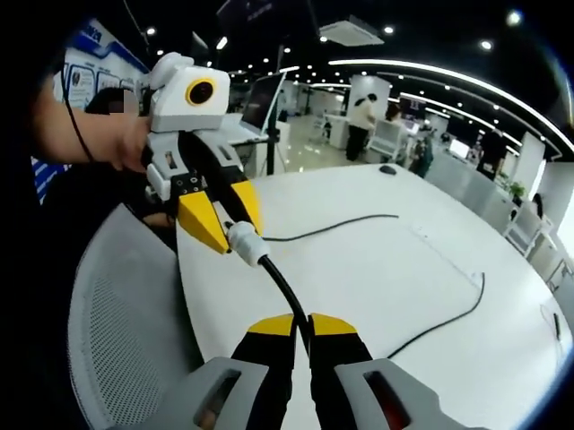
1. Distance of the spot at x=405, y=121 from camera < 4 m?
Yes.
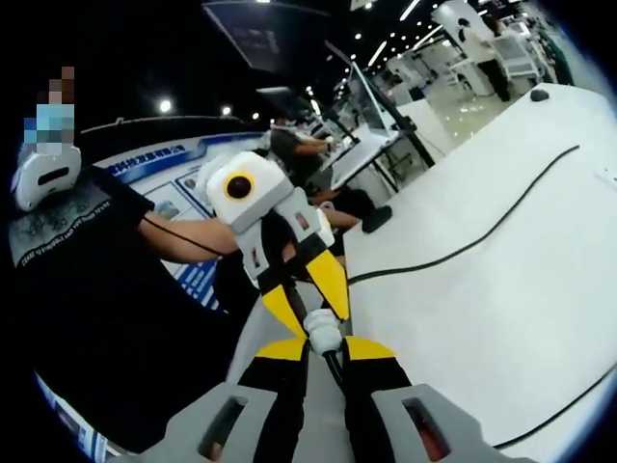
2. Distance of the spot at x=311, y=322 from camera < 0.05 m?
No.
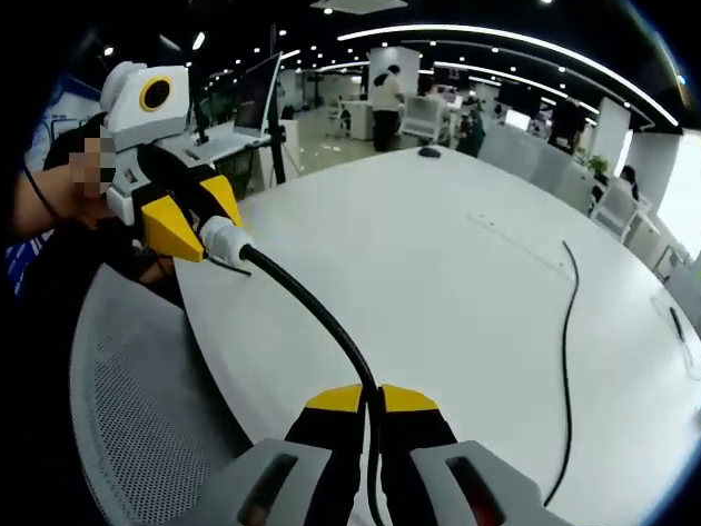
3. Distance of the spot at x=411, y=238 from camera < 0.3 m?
No.
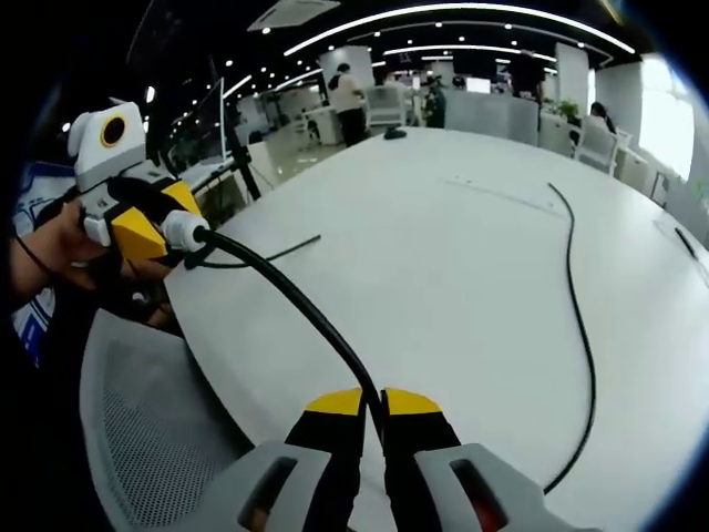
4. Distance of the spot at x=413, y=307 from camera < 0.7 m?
Yes.
